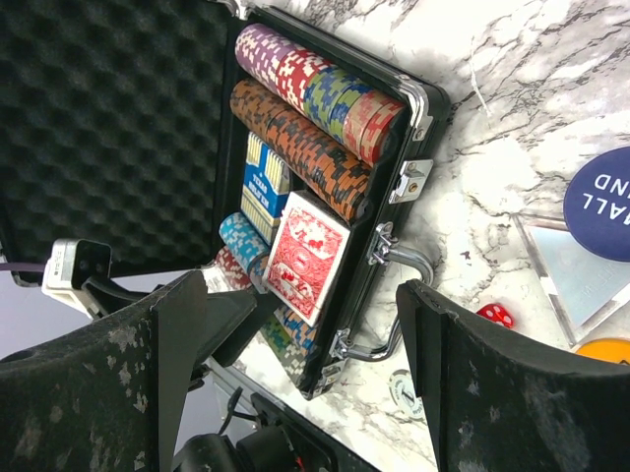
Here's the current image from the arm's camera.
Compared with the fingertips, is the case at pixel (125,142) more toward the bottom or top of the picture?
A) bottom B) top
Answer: B
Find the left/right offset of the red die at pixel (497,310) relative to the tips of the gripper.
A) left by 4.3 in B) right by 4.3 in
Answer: B
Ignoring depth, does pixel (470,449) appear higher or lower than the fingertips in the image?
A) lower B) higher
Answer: A
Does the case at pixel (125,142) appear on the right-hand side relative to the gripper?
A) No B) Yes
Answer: A
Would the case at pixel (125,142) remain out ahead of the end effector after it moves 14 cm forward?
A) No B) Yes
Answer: B
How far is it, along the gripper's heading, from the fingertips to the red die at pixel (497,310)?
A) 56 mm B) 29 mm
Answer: B
